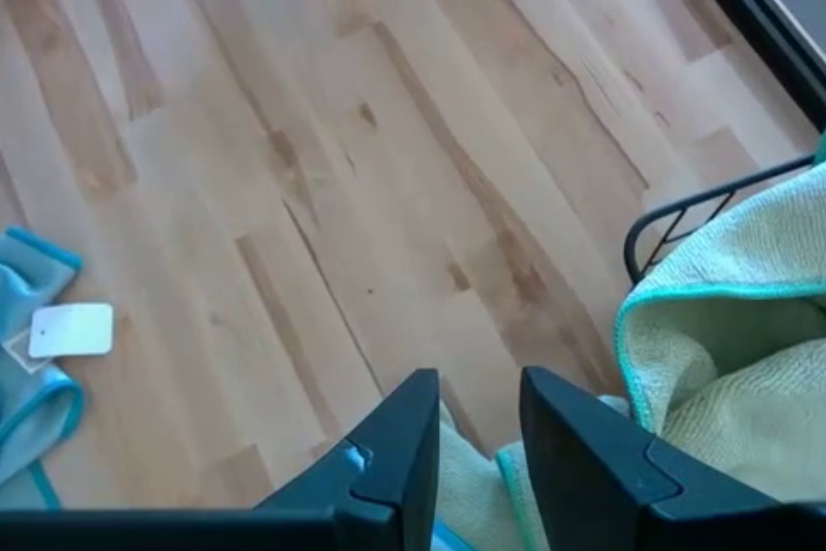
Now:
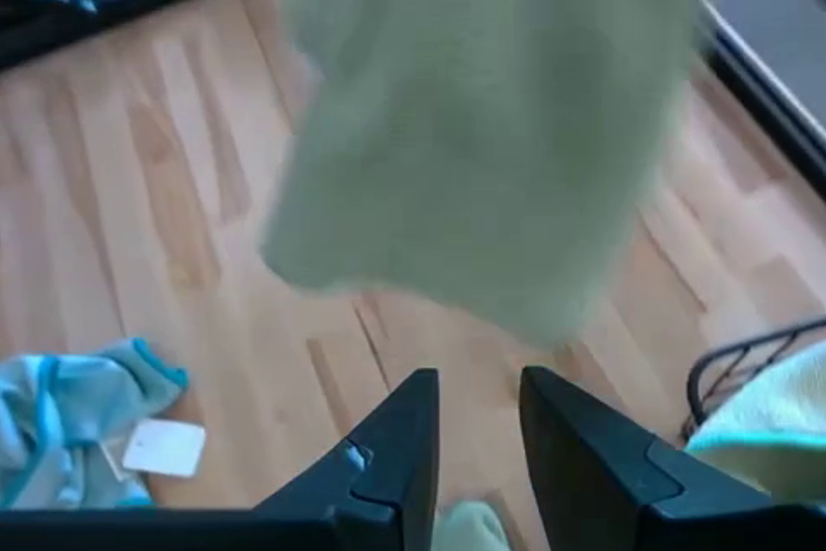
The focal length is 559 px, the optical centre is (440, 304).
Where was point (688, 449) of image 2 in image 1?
[624, 308]
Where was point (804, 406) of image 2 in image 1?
[738, 258]
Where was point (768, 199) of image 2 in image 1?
[713, 66]
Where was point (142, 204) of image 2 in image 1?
[36, 101]
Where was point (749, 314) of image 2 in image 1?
[691, 185]
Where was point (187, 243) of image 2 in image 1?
[93, 143]
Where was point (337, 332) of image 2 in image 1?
[268, 229]
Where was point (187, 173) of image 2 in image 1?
[83, 63]
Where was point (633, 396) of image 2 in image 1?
[576, 274]
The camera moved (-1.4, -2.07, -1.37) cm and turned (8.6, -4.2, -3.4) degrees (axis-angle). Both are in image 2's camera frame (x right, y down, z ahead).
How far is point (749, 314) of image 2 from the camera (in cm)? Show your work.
Match in image 1: (691, 185)
Lens distortion: small
With the camera's turn undone = (691, 185) rotated by (-8.6, 4.2, 3.4) degrees = (741, 284)
Parallax in y = 284 - 314 = -30 px
Pixels from centre = 284 - 304 = -20 px
Depth = (focal length * move down - pixels from centre * move ahead) / parallax = (559 * (-2.07) - (-20) * (-1.37)) / (-30) = (-1157.13 - 27.4) / (-30) = -1184.53 / (-30) = 39.5 cm
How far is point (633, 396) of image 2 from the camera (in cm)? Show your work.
Match in image 1: (576, 274)
Lens distortion: small
With the camera's turn undone = (576, 274) rotated by (-8.6, 4.2, 3.4) degrees = (620, 368)
Parallax in y = 368 - 396 = -28 px
Pixels from centre = 368 - 304 = 64 px
Depth = (focal length * move down - pixels from centre * move ahead) / parallax = (559 * (-2.07) - 64 * (-1.37)) / (-28) = (-1157.13 - (-87.68)) / (-28) = -1069.45 / (-28) = 38.2 cm
